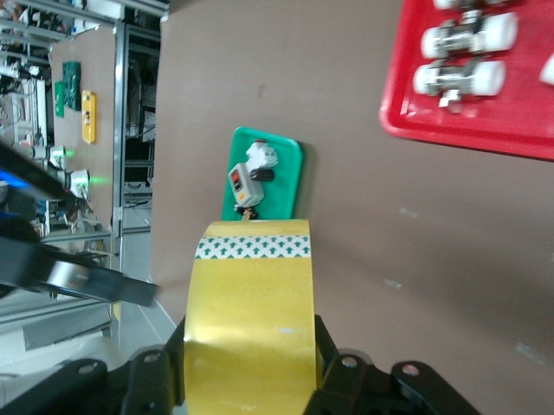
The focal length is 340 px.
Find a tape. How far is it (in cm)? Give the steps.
Position in the image: (248, 328)
Edge pixels: (186, 317), (313, 317)
Span in the image = 313 - 186 = 127 px
True span ~ 4.3 cm
Distance from the camera = focal length * true span / span in the image = 340 * 4.3 / 127 = 11.5 cm
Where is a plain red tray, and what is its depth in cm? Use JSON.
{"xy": [511, 123], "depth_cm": 43.2}
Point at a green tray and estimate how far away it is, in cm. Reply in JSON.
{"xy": [275, 207], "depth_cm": 80.2}
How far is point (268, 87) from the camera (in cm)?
81.1
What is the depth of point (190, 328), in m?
0.111
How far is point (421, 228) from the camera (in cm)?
53.6
